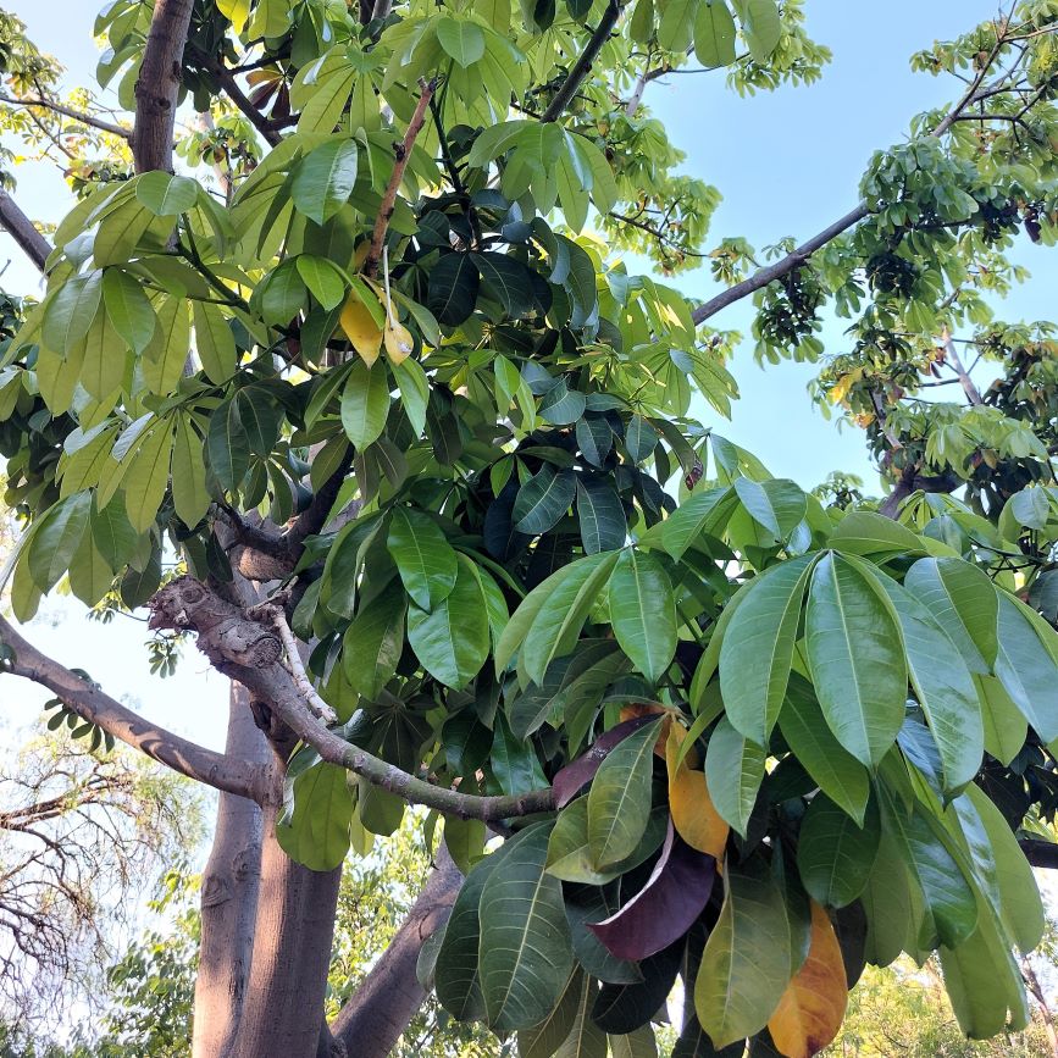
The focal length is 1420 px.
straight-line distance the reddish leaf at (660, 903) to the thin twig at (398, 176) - 0.9 m
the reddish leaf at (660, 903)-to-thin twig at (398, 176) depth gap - 0.5 m
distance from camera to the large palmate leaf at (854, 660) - 1.2 m
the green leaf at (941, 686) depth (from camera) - 1.2 m
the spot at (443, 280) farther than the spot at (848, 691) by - 0.8 m
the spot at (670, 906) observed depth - 1.2 m
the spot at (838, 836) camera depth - 1.2 m
